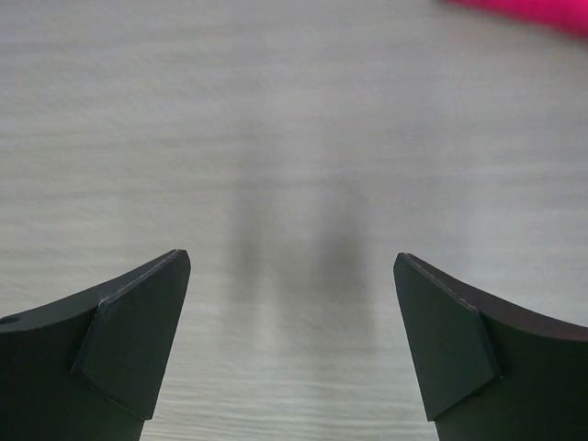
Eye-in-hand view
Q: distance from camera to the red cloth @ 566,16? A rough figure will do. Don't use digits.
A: Two hundred twenty-one millimetres
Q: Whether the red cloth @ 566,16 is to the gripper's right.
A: Yes
